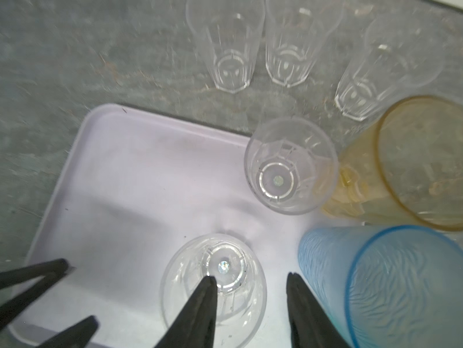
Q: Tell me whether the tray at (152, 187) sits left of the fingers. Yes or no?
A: yes
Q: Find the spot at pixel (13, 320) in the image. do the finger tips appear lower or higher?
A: higher
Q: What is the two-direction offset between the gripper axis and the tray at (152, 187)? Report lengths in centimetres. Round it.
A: 13 cm left, 4 cm down
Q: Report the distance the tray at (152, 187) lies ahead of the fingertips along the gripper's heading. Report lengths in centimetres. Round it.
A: 16 cm
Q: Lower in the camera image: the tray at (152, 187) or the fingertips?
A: the fingertips
